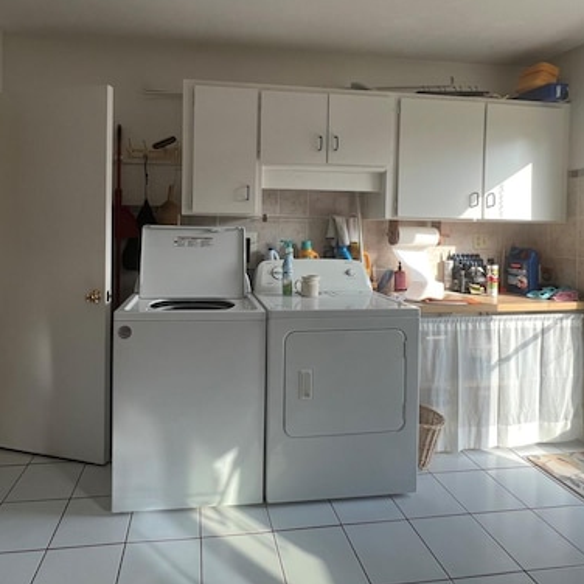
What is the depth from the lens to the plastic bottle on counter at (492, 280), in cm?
258.6
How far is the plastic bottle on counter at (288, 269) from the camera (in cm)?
239.1
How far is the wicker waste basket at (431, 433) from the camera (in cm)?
218.9
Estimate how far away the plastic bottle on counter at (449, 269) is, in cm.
285.2
